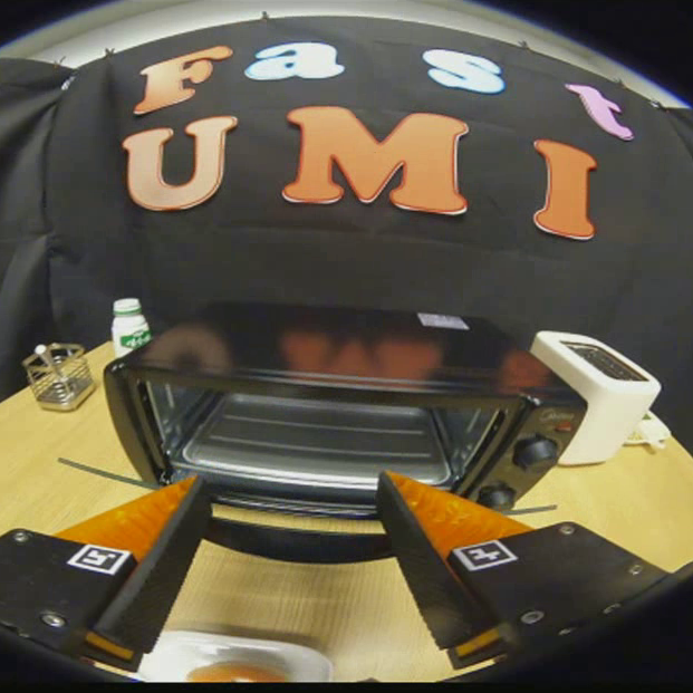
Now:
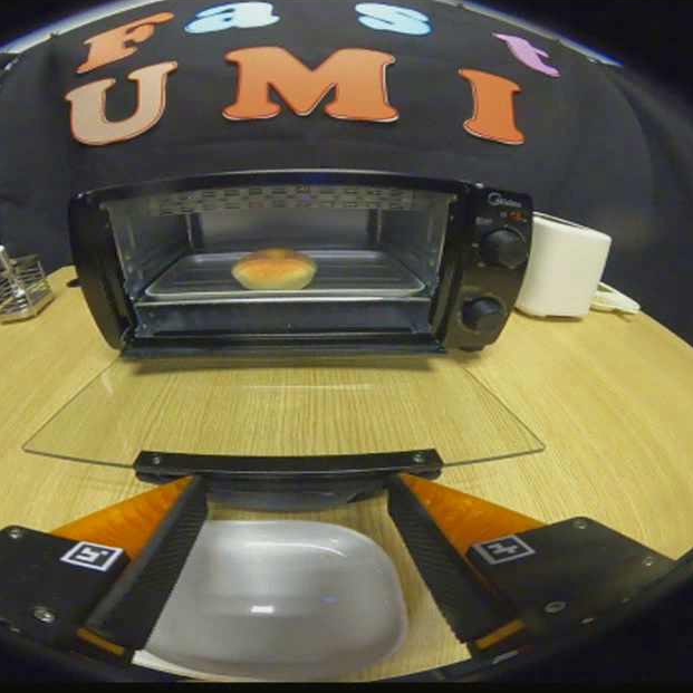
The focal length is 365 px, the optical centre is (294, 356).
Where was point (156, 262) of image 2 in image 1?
[196, 415]
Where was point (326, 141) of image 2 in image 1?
[388, 235]
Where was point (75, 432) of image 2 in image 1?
hidden
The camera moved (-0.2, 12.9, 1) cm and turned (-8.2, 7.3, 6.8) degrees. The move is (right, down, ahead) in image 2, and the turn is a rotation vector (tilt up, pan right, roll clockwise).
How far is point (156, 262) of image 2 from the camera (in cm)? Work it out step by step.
Same point in image 1: (196, 415)
Lens distortion: too large to triangulate
Estimated depth ≈ 34.4 cm
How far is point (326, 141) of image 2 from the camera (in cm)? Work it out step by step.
Same point in image 1: (388, 235)
Lens distortion: too large to triangulate
Estimated depth ≈ 59.0 cm
